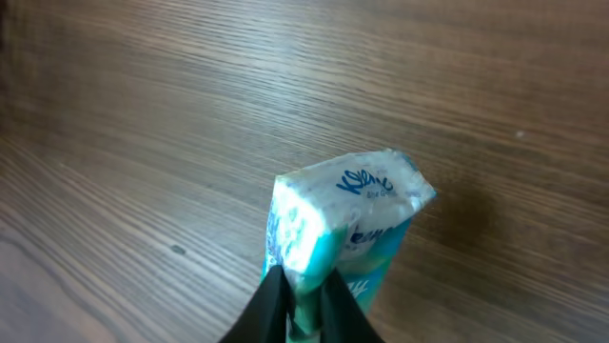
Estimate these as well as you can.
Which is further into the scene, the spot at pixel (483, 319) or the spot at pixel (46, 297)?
spot at pixel (46, 297)
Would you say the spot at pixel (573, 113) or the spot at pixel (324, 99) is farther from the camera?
spot at pixel (324, 99)
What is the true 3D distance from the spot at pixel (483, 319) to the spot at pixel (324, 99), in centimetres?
15.0
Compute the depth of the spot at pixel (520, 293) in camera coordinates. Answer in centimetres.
15.5
